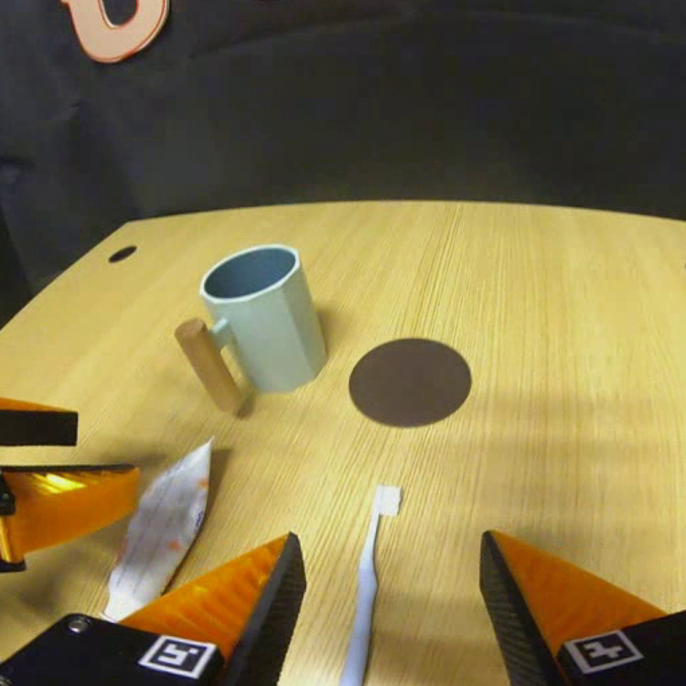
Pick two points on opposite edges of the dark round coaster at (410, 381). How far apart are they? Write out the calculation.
Real span ≈ 9.2 cm
Edge pixels: (348, 382), (471, 382)
Apparent span = 471 - 348 = 123 px
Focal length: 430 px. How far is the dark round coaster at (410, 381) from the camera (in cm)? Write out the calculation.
Distance from the camera = focal length × real span / apparent span = 430 × 9.2 / 123 = 32.2 cm
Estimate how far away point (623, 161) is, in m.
0.412
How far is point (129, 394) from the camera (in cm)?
34.9
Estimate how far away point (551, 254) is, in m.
0.427
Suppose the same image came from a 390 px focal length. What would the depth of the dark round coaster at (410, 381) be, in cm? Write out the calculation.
Distance from the camera = focal length × real span / apparent span = 390 × 9.2 / 123 = 29.2 cm
